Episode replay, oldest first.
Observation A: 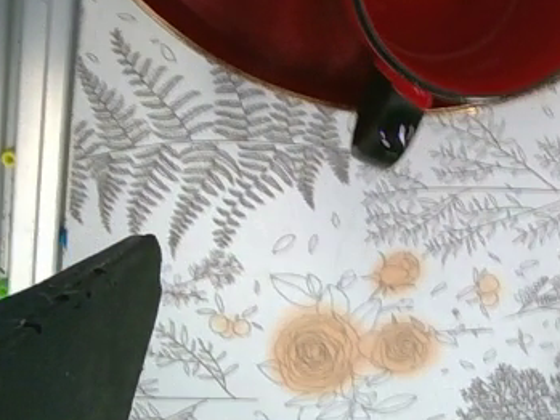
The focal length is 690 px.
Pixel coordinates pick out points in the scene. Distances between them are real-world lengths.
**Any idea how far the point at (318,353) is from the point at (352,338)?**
Roughly 18mm.

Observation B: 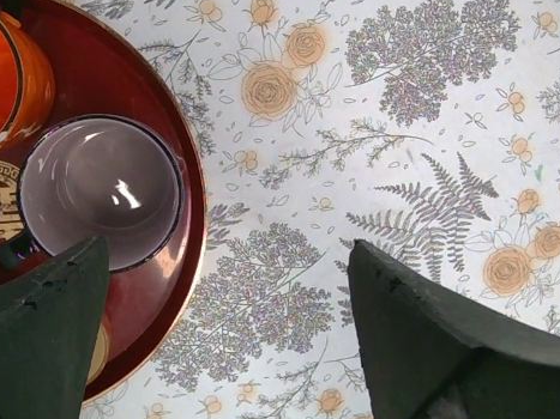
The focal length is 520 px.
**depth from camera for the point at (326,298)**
It's 406mm away.

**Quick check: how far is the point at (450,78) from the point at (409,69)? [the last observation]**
Roughly 32mm in a straight line.

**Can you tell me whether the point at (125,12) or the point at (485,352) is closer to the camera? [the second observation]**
I'd say the point at (485,352).

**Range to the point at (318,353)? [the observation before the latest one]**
The camera is 338mm from the point at (318,353).

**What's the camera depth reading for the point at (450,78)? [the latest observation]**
Maybe 389mm.

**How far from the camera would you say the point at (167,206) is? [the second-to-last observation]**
Looks like 320mm.

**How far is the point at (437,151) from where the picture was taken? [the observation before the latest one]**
Close to 311mm.

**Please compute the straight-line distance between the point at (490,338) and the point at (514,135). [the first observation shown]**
~102mm

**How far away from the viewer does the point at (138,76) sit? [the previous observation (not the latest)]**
It's about 305mm away.

